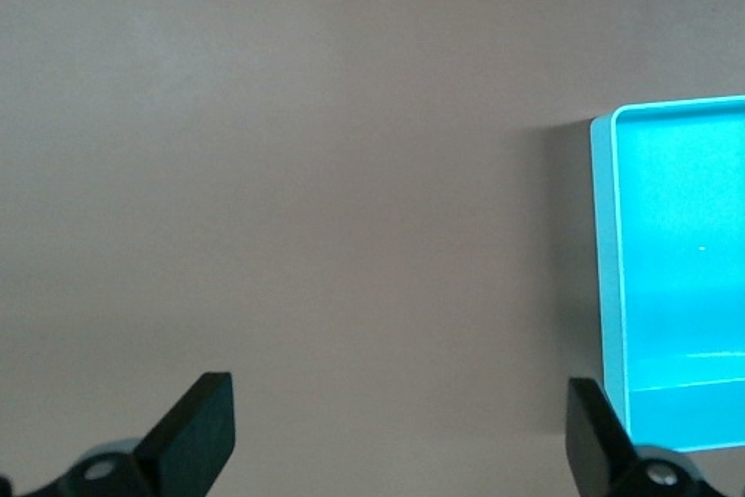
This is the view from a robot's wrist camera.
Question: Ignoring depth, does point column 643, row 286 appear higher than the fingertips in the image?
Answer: yes

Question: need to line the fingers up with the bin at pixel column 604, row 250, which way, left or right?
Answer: right

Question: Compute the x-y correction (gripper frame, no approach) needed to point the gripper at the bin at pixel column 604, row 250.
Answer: 173 millimeters right, 55 millimeters down

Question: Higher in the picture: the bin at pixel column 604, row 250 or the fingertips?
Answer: the bin at pixel column 604, row 250

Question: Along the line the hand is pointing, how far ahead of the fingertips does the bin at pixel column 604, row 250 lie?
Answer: 389 millimeters

